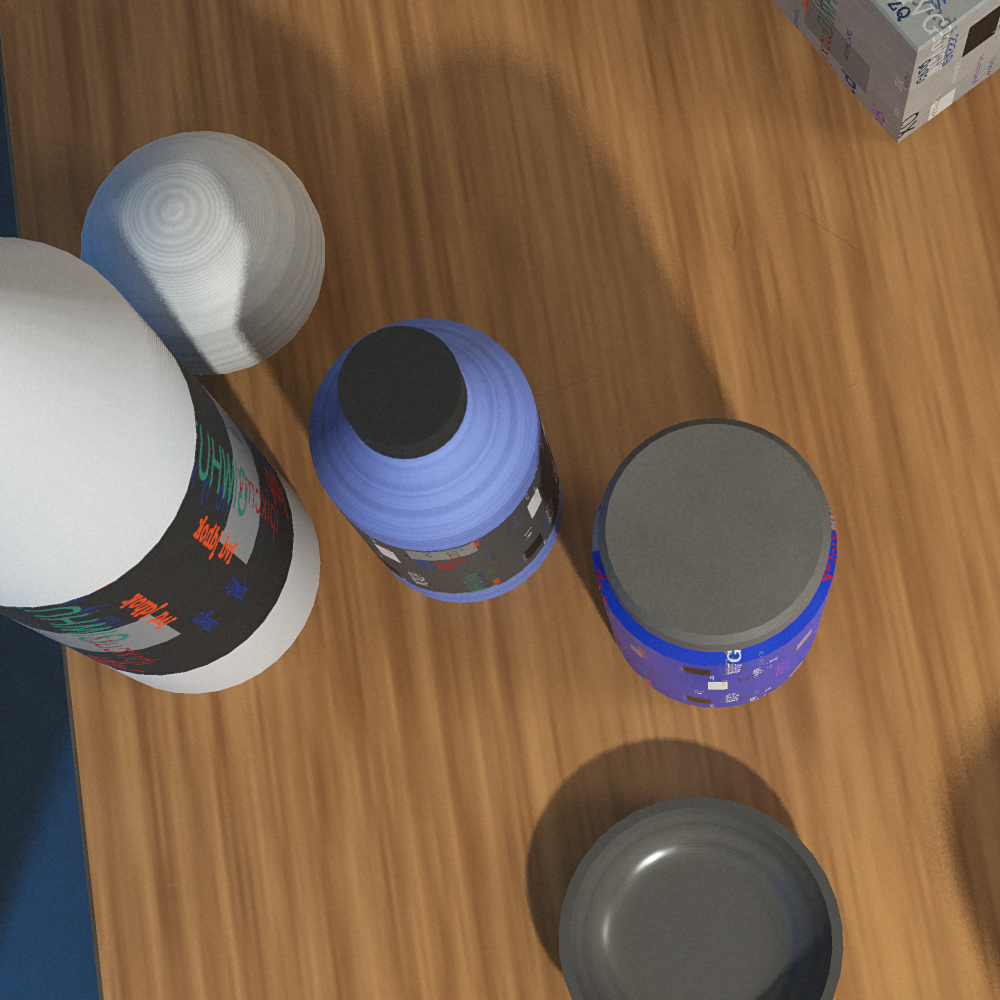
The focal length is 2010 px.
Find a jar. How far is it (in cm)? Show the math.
Position in the image: (714, 560)
Edge pixels: (602, 597), (834, 526)
Apparent size = √((834 - 602)² + (597 - 526)²) = 243 px
Real size ≈ 6.1 cm
Distance from the camera = focal length × real size / apparent size = 2010 × 6.1 / 243 = 50.5 cm
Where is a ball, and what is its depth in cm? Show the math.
Position in the image: (209, 247)
Edge pixels: (129, 155), (298, 330)
Apparent size = √((298 - 129)² + (330 - 155)²) = 243 px
Real size ≈ 6.9 cm
Distance from the camera = focal length × real size / apparent size = 2010 × 6.9 / 243 = 57.1 cm
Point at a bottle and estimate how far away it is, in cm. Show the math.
Position in the image: (438, 458)
Edge pixels: (350, 521), (533, 399)
Apparent size = √((533 - 350)² + (521 - 399)²) = 220 px
Real size ≈ 5.7 cm
Distance from the camera = focal length × real size / apparent size = 2010 × 5.7 / 220 = 52.1 cm
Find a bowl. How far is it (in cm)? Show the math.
Position in the image: (700, 910)
Edge pixels: (564, 898), (835, 898)
Apparent size = 835 - 564 = 271 px
Real size ≈ 7.5 cm
Distance from the camera = focal length × real size / apparent size = 2010 × 7.5 / 271 = 55.6 cm
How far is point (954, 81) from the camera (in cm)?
60.2
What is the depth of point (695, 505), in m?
0.489
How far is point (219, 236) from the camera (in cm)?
56.2
